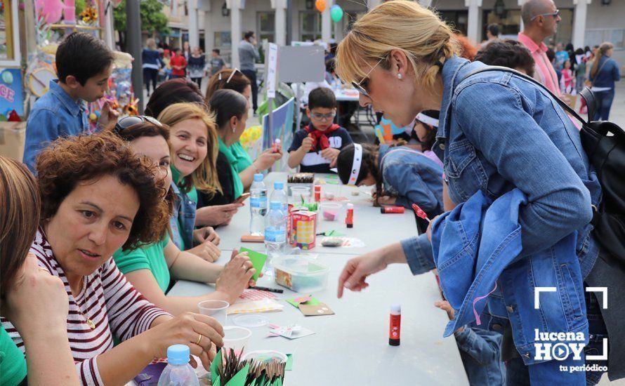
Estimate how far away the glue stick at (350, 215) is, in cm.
373.4
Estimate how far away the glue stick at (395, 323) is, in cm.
202.9
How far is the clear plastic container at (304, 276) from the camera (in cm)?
258.2
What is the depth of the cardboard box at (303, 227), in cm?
322.5
